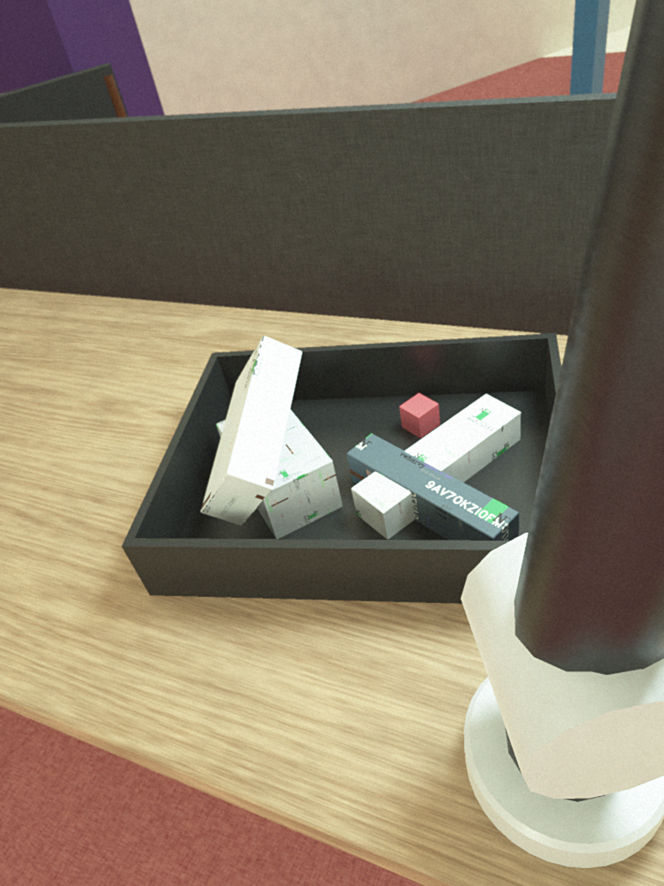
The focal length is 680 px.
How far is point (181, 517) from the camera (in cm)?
71.8
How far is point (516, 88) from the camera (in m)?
3.90
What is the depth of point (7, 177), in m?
1.18
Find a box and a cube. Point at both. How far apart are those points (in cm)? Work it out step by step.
Box: at (436, 494), depth ≈ 63.9 cm
Cube: at (419, 415), depth ≈ 74.5 cm
Offset across the image ≈ 7.8 cm
Depth offset = 74.5 - 63.9 = 10.6 cm
Distance = √(offset across the image² + depth offset²) = √(7.8² + 10.6²) = 13.2 cm
